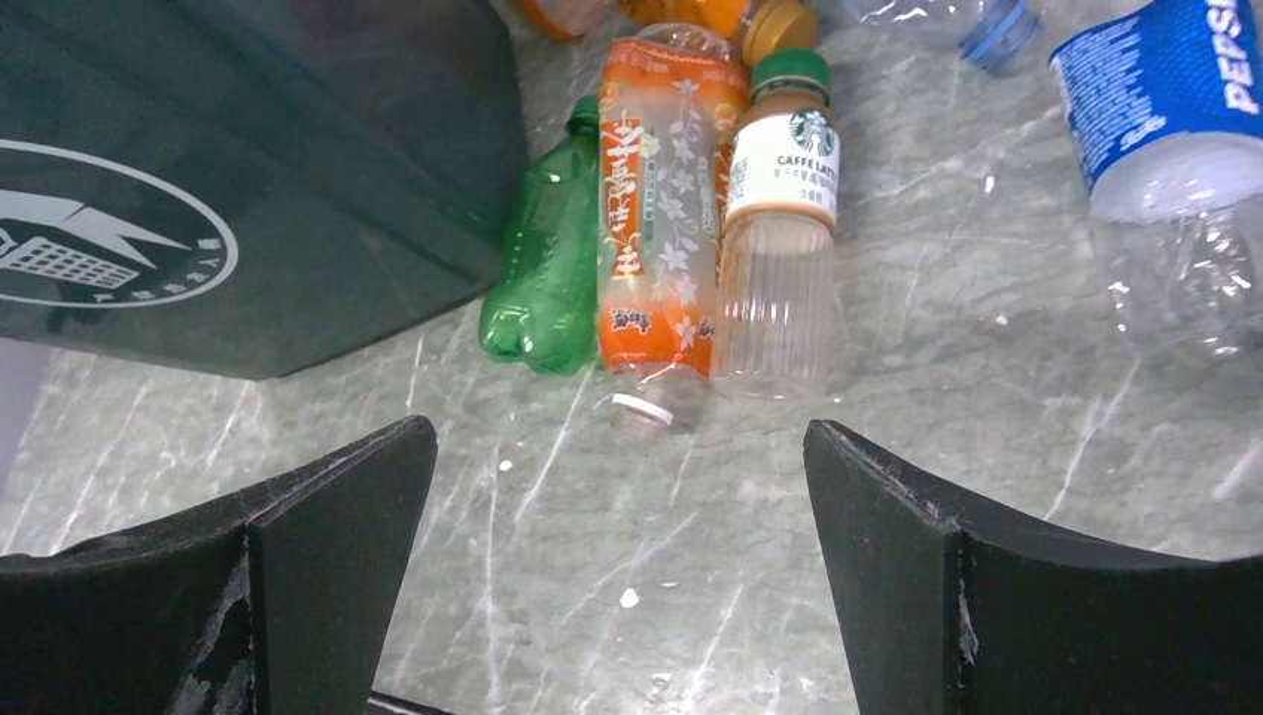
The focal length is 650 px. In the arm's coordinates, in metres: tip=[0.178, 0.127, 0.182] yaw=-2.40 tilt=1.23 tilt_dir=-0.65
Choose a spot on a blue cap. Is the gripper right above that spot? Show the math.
Blue cap: pixel (992, 33)
Spot straight below the gripper: (800, 502)
Offset right in the picture ~ 0.111 m
Offset up in the picture ~ 0.204 m
Picture right, in the arm's axes = (cos(yaw), sin(yaw)) = (cos(-2.40), sin(-2.40)) = (-0.737, -0.675)
Picture up, in the arm's axes = (-sin(yaw), cos(yaw)) = (0.675, -0.737)
Move = offset right * picture right + offset up * picture up = 0.111 * (-0.737, -0.675) + 0.204 * (0.675, -0.737) = (0.056, -0.225) m
Goal = tip + move = (0.178, 0.127) + (0.056, -0.225) = (0.234, -0.098) m
Length of the move = sqrt(0.056**2 + (-0.225)**2) = 0.232 m
Lined up (within 0.02 m)? 0.232 >= 0.02, so no
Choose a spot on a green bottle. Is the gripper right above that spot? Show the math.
Green bottle: pixel (536, 328)
Spot straight below the gripper: (800, 502)
Offset right in the picture ~ -0.115 m
Offset up in the picture ~ 0.086 m
Picture right, in the arm's axes = (cos(yaw), sin(yaw)) = (cos(-2.40), sin(-2.40)) = (-0.737, -0.675)
Picture up, in the arm's axes = (-sin(yaw), cos(yaw)) = (0.675, -0.737)
Move = offset right * picture right + offset up * picture up = -0.115 * (-0.737, -0.675) + 0.086 * (0.675, -0.737) = (0.143, 0.014) m
Goal = tip + move = (0.178, 0.127) + (0.143, 0.014) = (0.321, 0.141) m
Length of the move = sqrt(0.143**2 + 0.014**2) = 0.144 m
Lined up (within 0.02 m)? 0.144 >= 0.02, so no
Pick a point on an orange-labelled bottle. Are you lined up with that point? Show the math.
Orange-labelled bottle: pixel (751, 30)
Spot straight below the gripper: (800, 502)
Offset right in the picture ~ 0.002 m
Offset up in the picture ~ 0.238 m
Picture right, in the arm's axes = (cos(yaw), sin(yaw)) = (cos(-2.40), sin(-2.40)) = (-0.737, -0.675)
Picture up, in the arm's axes = (-sin(yaw), cos(yaw)) = (0.675, -0.737)
Move = offset right * picture right + offset up * picture up = 0.002 * (-0.737, -0.675) + 0.238 * (0.675, -0.737) = (0.159, -0.177) m
Goal = tip + move = (0.178, 0.127) + (0.159, -0.177) = (0.337, -0.050) m
Length of the move = sqrt(0.159**2 + (-0.177)**2) = 0.238 m
Lined up (within 0.02 m)? 0.238 >= 0.02, so no
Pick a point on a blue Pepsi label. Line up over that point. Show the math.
Blue Pepsi label: pixel (1155, 73)
Spot straight below the gripper: (800, 502)
Offset right in the picture ~ 0.156 m
Offset up in the picture ~ 0.146 m
Picture right, in the arm's axes = (cos(yaw), sin(yaw)) = (cos(-2.40), sin(-2.40)) = (-0.737, -0.675)
Picture up, in the arm's axes = (-sin(yaw), cos(yaw)) = (0.675, -0.737)
Move = offset right * picture right + offset up * picture up = 0.156 * (-0.737, -0.675) + 0.146 * (0.675, -0.737) = (-0.016, -0.213) m
Goal = tip + move = (0.178, 0.127) + (-0.016, -0.213) = (0.162, -0.086) m
Length of the move = sqrt((-0.016)**2 + (-0.213)**2) = 0.214 m
Lined up before the move (within 0.02 m)? 0.214 >= 0.02, so no
